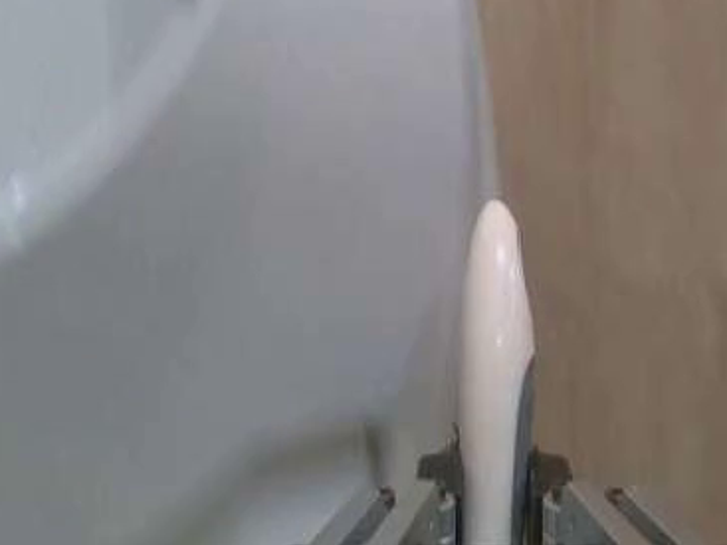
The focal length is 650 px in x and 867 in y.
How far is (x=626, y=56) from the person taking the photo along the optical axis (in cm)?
47.4

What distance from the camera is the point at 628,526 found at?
0.13 metres

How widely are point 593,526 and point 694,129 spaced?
0.37 meters

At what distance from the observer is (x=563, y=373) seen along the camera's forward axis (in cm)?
51.1

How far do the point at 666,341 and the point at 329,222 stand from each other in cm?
35.2

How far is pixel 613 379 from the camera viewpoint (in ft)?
1.56

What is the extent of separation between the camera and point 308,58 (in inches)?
6.63

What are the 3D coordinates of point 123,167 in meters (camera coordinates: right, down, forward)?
(-0.050, -0.017, 0.147)

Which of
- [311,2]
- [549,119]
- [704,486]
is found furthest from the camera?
[549,119]

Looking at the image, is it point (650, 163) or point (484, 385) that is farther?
point (650, 163)

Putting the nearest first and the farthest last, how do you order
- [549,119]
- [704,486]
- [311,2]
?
[311,2]
[704,486]
[549,119]

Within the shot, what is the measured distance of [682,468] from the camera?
429 mm

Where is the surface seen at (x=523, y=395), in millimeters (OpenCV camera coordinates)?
(46, 27, 180)

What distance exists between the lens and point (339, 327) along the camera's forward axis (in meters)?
0.18

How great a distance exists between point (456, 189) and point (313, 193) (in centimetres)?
5.4

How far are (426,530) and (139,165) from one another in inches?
3.41

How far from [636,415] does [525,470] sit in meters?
0.33

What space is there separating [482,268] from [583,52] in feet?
1.21

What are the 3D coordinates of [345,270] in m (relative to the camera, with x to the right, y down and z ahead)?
(-0.004, 0.000, 0.183)

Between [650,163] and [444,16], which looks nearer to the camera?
[444,16]

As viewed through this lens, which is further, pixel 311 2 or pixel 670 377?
pixel 670 377

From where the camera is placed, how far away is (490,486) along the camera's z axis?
16.9cm

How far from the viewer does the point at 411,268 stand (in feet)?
0.65
